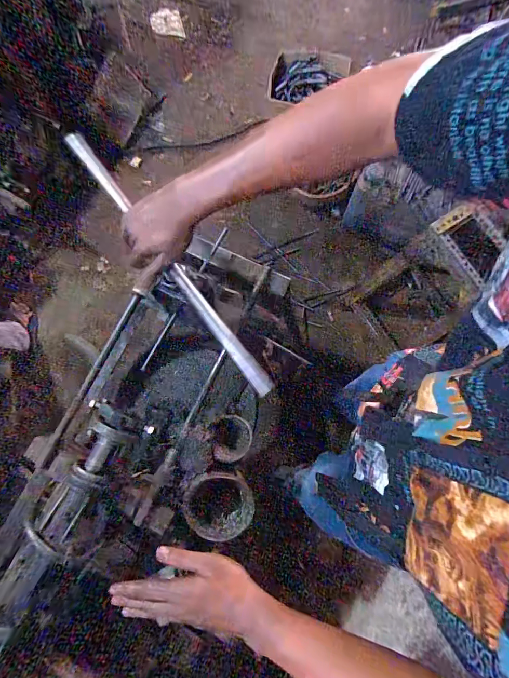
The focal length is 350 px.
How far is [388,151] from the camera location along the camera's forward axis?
0.34m

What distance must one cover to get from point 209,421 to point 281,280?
315mm

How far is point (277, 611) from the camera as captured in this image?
1.213ft

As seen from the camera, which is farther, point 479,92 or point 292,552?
point 292,552

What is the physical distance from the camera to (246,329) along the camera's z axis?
0.73 meters

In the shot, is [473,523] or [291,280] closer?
[473,523]

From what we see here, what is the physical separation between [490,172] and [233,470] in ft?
1.93

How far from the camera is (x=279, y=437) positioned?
27.07 inches

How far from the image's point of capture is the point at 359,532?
585 mm

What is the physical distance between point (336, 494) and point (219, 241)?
52.1cm

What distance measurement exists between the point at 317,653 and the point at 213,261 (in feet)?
1.96

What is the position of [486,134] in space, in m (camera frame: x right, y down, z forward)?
(0.157, -0.139, 0.235)

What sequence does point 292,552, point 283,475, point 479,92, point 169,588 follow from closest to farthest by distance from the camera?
point 479,92
point 169,588
point 292,552
point 283,475

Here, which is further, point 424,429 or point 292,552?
point 292,552

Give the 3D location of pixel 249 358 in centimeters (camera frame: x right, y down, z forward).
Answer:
(-0.7, 2.5, 44.9)

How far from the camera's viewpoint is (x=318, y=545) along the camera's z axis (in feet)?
1.93

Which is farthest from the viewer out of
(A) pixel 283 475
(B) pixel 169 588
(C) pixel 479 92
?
(A) pixel 283 475

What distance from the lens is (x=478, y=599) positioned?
23.8 centimetres

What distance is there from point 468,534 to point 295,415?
1.531 feet

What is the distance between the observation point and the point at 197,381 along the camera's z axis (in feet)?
2.30

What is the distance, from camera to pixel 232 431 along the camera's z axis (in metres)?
0.69

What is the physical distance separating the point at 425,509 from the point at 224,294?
0.53 meters

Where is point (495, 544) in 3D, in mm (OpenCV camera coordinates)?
(155, 132, 224)
